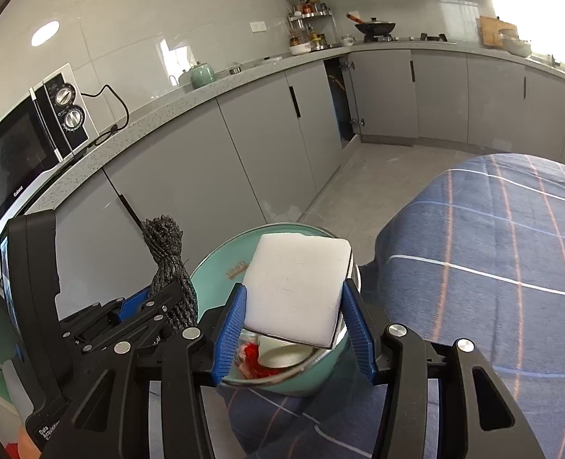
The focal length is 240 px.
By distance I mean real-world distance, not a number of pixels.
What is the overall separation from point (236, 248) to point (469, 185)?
34.8 centimetres

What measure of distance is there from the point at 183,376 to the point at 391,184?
142.5cm

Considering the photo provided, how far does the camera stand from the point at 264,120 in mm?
820

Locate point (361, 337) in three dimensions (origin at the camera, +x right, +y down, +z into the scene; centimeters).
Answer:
(2.9, 4.0, 7.9)

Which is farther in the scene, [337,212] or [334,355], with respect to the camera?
[337,212]

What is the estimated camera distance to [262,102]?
79.1 cm

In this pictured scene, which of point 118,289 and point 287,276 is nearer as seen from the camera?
point 287,276

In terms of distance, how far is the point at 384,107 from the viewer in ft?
4.730

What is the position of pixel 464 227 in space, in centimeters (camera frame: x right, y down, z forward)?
(20.0, -0.2, 21.2)

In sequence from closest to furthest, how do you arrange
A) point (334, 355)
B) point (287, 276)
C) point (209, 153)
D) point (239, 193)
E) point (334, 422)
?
point (287, 276) < point (334, 422) < point (334, 355) < point (209, 153) < point (239, 193)

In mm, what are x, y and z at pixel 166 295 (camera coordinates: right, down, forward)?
(-95, 54, 176)

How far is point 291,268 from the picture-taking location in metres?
0.123

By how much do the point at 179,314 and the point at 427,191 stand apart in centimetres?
32.0

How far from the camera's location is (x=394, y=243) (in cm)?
24.0

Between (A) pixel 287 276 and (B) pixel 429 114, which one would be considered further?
(B) pixel 429 114

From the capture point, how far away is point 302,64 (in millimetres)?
920

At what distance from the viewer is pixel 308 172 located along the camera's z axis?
45.38 inches

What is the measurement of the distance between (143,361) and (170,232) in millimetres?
162

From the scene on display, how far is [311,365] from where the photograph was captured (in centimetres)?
17.8

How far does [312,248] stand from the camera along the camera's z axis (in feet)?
0.410

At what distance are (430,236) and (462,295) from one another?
0.076 m

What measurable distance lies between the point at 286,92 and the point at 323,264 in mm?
961

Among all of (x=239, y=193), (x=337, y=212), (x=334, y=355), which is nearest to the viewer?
(x=334, y=355)
